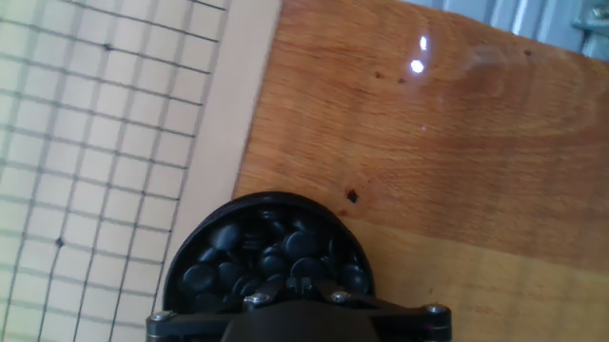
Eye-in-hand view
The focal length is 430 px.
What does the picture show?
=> A black gripper is over a round black container of dark, rounded pieces, on a glossy brown wooden surface beside a pale area with a dark grid.
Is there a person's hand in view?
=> No, no hand is visible.
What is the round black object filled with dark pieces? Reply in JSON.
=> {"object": "round black container"}
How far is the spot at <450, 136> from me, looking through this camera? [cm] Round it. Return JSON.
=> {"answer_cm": 32}
